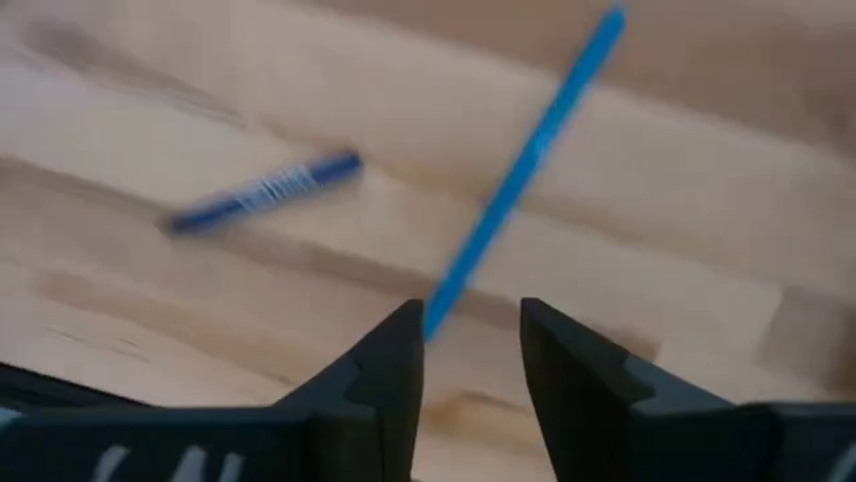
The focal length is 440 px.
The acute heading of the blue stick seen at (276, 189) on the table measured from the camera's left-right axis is 21 degrees.
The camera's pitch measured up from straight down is 12 degrees.
